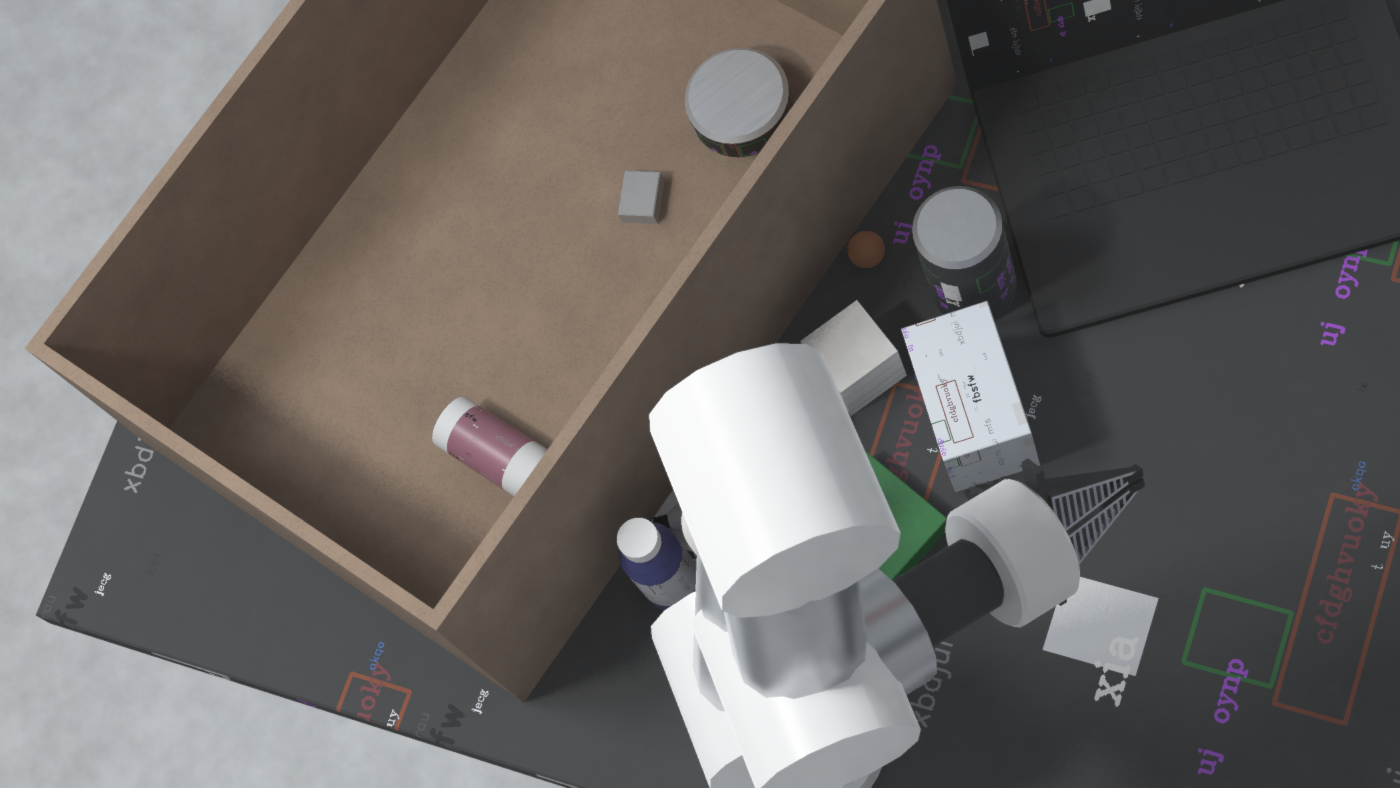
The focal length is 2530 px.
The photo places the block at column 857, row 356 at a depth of 1.9 m.
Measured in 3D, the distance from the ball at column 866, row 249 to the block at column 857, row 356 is 0.1 m.
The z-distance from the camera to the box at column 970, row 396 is 1.9 m.
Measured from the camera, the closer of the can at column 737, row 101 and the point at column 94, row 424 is the can at column 737, row 101.
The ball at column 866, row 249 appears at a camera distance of 2.0 m.
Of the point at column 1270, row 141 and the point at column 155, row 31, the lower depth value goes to the point at column 1270, row 141.
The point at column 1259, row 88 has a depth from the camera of 2.0 m.
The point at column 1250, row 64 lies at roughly 2.0 m from the camera.
